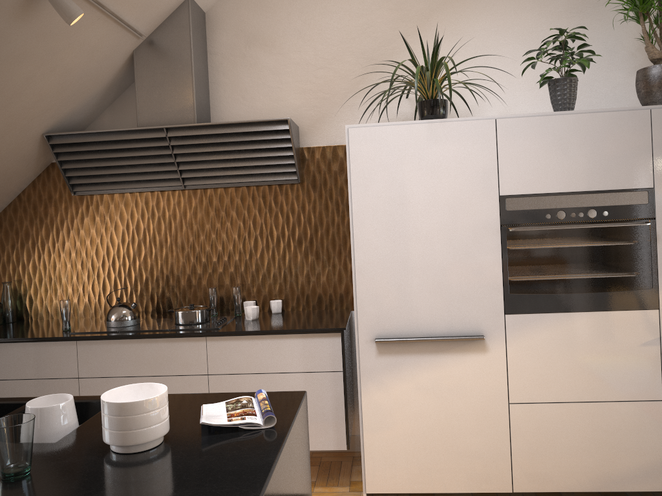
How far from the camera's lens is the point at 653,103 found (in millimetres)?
3121

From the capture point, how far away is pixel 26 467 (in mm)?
1450

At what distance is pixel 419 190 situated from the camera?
2.90m

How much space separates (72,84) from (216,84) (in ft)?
2.90

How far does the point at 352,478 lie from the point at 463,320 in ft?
4.03

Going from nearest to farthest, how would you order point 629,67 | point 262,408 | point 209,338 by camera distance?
point 262,408 < point 209,338 < point 629,67

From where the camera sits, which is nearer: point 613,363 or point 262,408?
point 262,408

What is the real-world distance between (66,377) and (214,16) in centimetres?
242

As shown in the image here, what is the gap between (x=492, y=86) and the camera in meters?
3.63

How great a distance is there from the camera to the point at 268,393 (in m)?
2.04

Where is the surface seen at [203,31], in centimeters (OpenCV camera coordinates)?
(-83, -125, 372)

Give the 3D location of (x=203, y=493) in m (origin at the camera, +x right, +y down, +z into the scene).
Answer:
(-0.29, 0.62, 1.32)

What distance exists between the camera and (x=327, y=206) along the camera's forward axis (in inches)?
147

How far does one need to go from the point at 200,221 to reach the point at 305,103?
3.42 ft

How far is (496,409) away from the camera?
289cm

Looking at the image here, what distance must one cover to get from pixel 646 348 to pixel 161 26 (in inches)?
127

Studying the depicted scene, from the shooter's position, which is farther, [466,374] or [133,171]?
[133,171]

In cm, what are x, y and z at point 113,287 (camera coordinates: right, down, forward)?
(-147, 43, 387)

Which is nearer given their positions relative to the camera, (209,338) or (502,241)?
(502,241)

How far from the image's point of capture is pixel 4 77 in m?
2.85

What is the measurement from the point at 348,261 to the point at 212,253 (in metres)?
0.90

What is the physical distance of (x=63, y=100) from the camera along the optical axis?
3391 millimetres

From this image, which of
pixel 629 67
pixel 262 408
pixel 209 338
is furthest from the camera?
pixel 629 67
